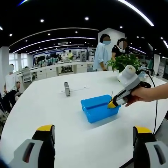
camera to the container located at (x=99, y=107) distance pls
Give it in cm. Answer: It's roughly 38.0 centimetres from the lens.
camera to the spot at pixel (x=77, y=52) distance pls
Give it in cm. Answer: It's roughly 531.3 centimetres from the lens.
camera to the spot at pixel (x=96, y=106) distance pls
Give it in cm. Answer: It's roughly 38.3 centimetres from the lens.
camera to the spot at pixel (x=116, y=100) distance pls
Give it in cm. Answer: It's roughly 25.9 centimetres from the lens.
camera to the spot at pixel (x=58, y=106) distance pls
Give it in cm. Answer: It's roughly 41.0 centimetres from the lens.
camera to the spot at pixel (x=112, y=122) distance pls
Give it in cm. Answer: It's roughly 27.7 centimetres from the lens.
